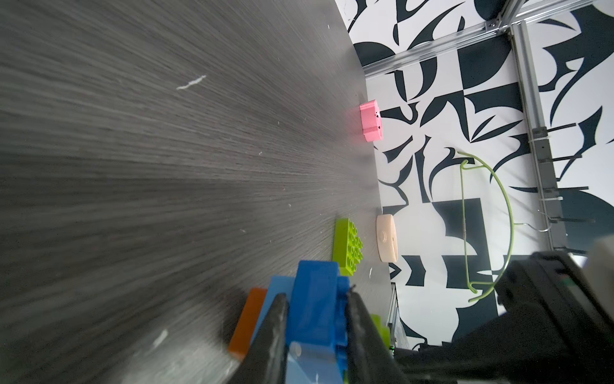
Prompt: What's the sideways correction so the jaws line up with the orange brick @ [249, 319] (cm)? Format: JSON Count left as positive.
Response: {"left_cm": 3.6}

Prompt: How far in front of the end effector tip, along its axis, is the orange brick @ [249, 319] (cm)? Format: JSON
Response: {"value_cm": 1.3}

